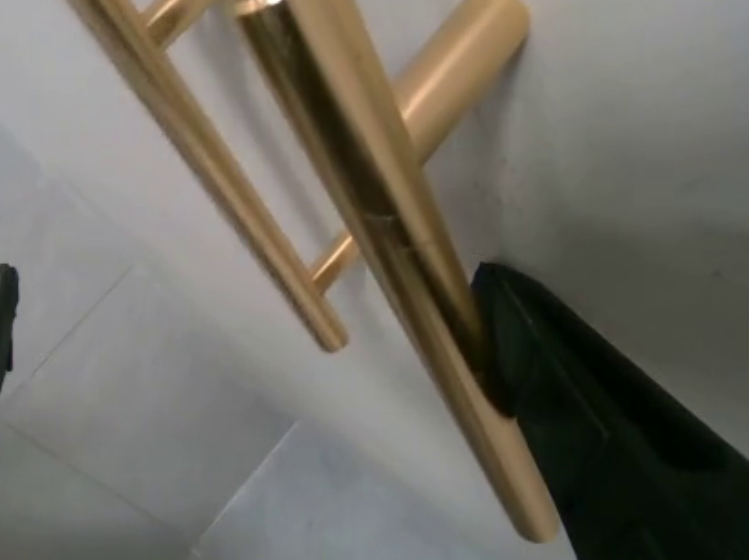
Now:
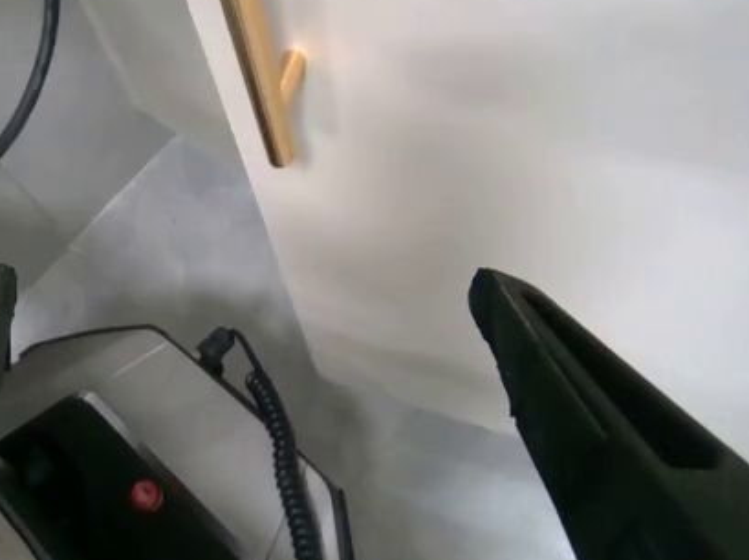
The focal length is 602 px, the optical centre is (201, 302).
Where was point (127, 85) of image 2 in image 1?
[233, 385]
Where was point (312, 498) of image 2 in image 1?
out of view
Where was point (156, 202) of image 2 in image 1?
[284, 500]
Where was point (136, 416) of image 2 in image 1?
out of view
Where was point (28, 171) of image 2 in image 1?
[128, 493]
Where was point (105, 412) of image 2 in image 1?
out of view
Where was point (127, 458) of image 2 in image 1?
out of view
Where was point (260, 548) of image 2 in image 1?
out of view
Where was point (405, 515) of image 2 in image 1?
out of view
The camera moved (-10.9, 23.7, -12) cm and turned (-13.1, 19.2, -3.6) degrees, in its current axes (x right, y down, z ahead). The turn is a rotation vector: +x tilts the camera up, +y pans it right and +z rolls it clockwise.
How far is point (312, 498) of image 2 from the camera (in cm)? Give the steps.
Same point in image 1: out of view, so can't triangulate
Estimated depth ≈ 63.5 cm
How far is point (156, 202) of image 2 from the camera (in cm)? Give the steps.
Same point in image 1: (284, 500)
Lens distortion: small
Without the rotation = (284, 500) rotated by (13.1, -19.2, 3.6) degrees = (72, 355)
Parallax in y = 355 − 202 = 153 px
Pixels from centre = 355 − 302 = 53 px
Depth = (focal length × move down − pixels from centre × move ahead) ÷ parallax = (602 × 23.7 − 53 × (-12)) ÷ 153 = (14267.4 − (-636)) ÷ 153 = 14903.4 ÷ 153 = 97.4 cm
